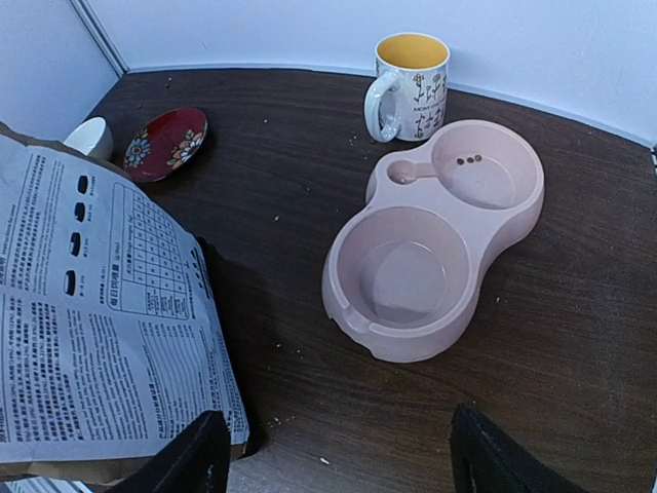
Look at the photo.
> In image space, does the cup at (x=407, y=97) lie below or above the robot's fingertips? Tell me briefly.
In the shot, the cup at (x=407, y=97) is above the robot's fingertips.
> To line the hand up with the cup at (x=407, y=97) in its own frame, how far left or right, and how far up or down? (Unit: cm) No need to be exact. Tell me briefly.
Go 8 centimetres right and 9 centimetres up.
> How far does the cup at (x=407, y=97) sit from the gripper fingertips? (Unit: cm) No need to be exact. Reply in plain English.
Straight-line range from the fingertips to the cup at (x=407, y=97): 36 centimetres.
